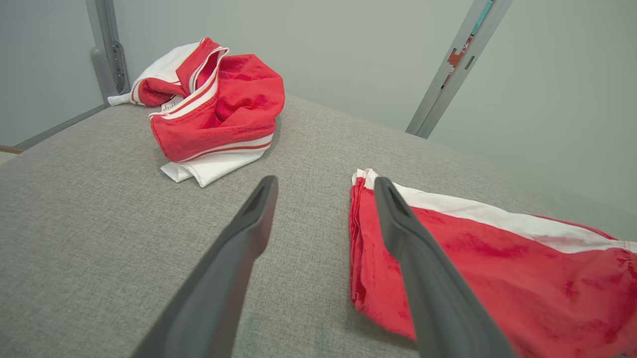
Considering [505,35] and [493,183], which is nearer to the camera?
[493,183]

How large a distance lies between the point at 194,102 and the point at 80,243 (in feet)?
0.519

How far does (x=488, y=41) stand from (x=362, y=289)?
69.7 centimetres

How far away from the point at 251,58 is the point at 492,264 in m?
0.373

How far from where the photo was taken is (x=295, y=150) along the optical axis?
0.975ft

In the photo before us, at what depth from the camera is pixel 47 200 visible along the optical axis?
0.598 ft

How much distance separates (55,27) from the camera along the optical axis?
0.525m

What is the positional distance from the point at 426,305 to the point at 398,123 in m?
0.737

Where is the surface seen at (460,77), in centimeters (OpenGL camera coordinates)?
(38.1, 25.1, -64.3)

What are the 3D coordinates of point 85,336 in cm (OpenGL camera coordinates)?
(-13.6, -9.7, -13.2)

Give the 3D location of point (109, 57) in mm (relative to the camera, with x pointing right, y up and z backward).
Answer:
(-632, 342, -704)

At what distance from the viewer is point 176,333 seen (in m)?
0.050

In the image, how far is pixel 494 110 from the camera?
672 mm

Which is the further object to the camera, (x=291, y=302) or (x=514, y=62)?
(x=514, y=62)

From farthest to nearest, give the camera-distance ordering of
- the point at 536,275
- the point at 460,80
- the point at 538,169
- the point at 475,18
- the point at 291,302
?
the point at 538,169 → the point at 460,80 → the point at 475,18 → the point at 536,275 → the point at 291,302

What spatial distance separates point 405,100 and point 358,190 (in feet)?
1.775

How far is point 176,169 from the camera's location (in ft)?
0.734

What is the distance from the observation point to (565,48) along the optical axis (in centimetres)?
55.9

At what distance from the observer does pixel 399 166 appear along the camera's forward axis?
33.0 centimetres

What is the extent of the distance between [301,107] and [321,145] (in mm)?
119

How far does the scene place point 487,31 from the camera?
1.882 feet

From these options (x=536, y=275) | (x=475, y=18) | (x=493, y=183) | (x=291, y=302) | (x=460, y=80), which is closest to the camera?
(x=291, y=302)

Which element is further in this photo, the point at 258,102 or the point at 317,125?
the point at 317,125
